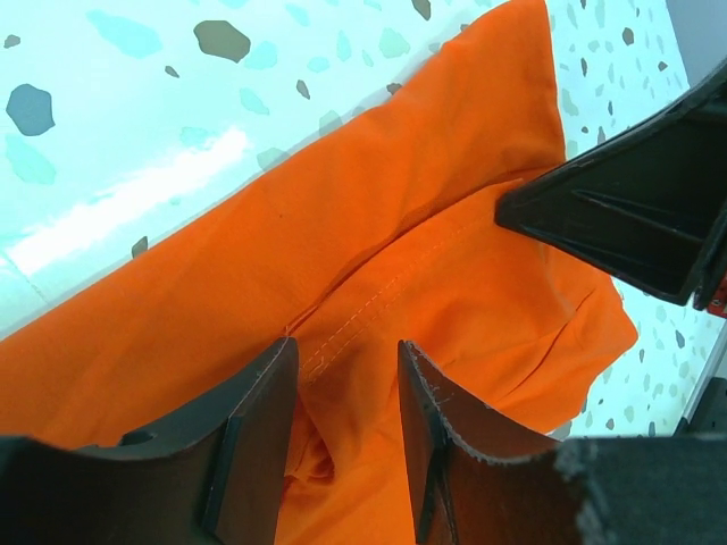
My fingers vs the orange cloth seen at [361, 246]: how far apart, left to right?
Right by 0.5 centimetres
What depth would a depth sensor at the camera report for the orange cloth?
17.8 centimetres
